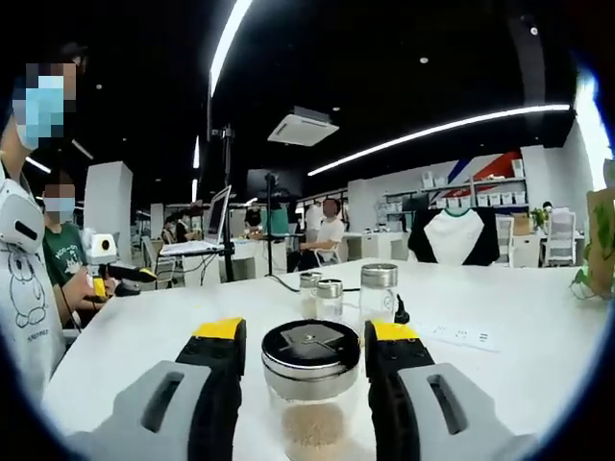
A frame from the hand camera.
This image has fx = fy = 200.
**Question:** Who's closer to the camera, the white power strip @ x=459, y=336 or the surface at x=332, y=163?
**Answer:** the white power strip @ x=459, y=336

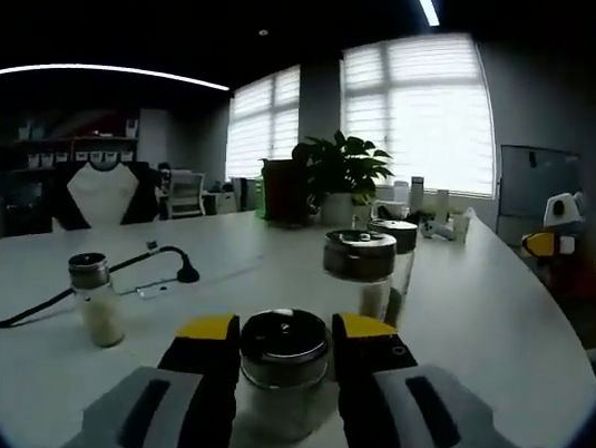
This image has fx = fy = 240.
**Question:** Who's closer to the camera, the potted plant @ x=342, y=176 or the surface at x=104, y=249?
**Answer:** the surface at x=104, y=249

